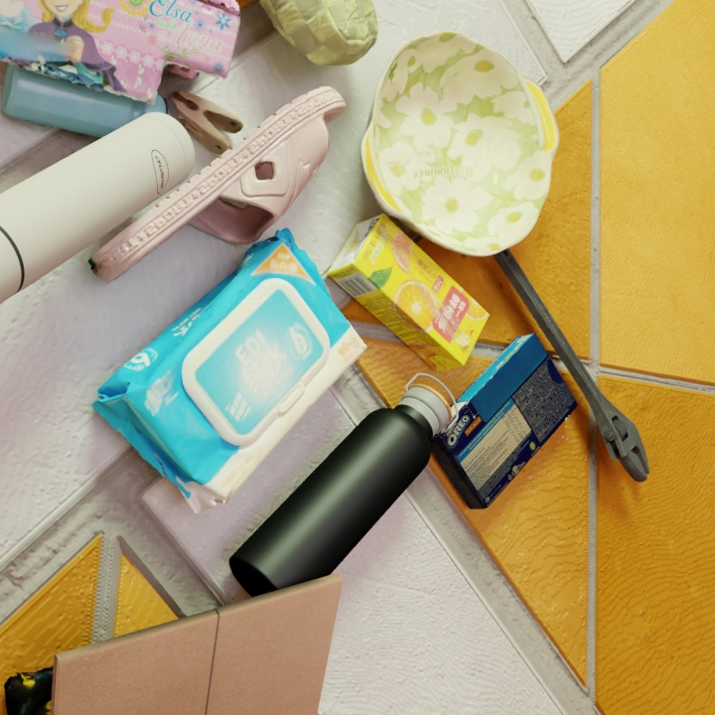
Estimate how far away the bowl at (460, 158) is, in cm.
77.5
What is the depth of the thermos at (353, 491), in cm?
69.8
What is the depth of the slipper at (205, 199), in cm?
65.8
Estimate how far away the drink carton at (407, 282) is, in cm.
75.3
